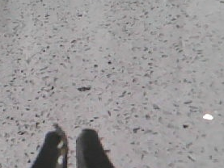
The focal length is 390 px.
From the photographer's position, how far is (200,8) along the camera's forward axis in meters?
0.238

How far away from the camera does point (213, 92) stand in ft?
0.611

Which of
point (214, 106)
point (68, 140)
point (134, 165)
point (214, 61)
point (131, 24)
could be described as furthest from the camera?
point (131, 24)

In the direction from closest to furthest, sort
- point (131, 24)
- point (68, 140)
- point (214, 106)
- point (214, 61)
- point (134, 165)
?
point (68, 140)
point (134, 165)
point (214, 106)
point (214, 61)
point (131, 24)

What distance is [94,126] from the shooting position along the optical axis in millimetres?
173

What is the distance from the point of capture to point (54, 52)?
21.3cm

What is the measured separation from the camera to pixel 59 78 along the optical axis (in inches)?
7.77

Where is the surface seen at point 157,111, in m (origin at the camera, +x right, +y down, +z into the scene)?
(0.020, 0.012, 0.179)

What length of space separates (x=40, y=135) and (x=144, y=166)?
0.045 meters

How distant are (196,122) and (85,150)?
85mm

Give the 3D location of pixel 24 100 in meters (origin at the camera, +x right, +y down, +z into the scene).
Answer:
(-0.041, 0.008, 0.186)

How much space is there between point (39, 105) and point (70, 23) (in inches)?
2.67

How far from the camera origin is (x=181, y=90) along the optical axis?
0.188m

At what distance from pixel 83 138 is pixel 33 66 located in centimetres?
10.5

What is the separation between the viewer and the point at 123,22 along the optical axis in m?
0.231

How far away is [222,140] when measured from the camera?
0.545 feet

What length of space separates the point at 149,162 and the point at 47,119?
1.90 inches

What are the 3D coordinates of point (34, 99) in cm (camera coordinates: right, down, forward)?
(-3.7, 0.7, 18.7)

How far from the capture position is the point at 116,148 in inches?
6.47

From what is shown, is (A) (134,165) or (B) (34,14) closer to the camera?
(A) (134,165)

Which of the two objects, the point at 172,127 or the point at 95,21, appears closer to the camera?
the point at 172,127

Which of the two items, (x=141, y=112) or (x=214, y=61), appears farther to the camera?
(x=214, y=61)

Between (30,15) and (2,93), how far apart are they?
71mm
